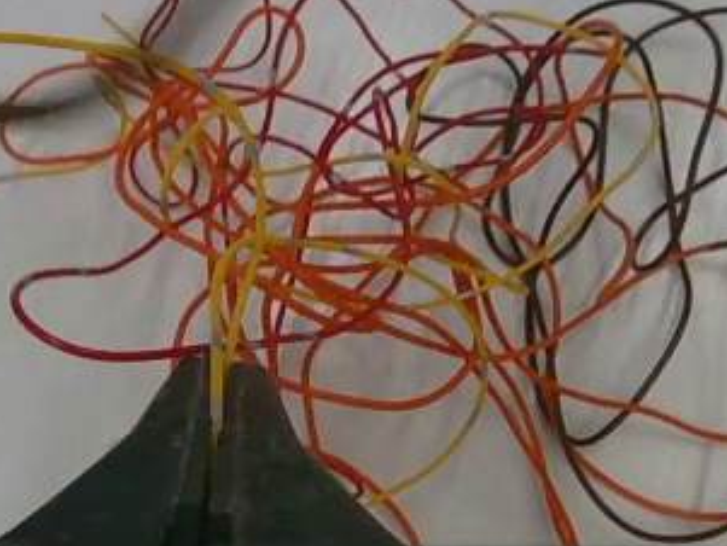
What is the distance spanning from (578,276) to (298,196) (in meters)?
0.074

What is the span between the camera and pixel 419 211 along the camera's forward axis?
0.807 feet

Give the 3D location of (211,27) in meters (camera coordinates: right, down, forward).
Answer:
(-0.042, -0.068, 0.258)

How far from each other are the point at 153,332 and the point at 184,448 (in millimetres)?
139

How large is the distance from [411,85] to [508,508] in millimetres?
111

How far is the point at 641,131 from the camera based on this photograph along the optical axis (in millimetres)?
254

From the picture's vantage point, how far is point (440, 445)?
23.3 cm

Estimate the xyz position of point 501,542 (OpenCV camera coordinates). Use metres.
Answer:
(0.032, 0.064, 0.229)

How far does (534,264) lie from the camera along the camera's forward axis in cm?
24.3

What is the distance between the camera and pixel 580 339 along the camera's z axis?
241mm

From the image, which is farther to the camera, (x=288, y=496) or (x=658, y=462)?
(x=658, y=462)

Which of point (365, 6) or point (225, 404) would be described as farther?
point (365, 6)

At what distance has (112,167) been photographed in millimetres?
247

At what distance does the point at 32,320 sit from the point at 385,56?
0.383 feet

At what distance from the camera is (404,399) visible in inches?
9.27

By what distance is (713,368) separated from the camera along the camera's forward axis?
0.790 feet

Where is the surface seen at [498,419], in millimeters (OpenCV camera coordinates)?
(32, 36, 235)

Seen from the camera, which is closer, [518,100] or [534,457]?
[534,457]

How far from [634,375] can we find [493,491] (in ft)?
0.147

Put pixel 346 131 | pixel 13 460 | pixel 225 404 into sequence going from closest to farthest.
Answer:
1. pixel 225 404
2. pixel 13 460
3. pixel 346 131

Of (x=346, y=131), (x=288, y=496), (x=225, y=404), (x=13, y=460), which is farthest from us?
(x=346, y=131)

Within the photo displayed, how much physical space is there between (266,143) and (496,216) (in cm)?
6.3

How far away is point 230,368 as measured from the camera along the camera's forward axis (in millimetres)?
137
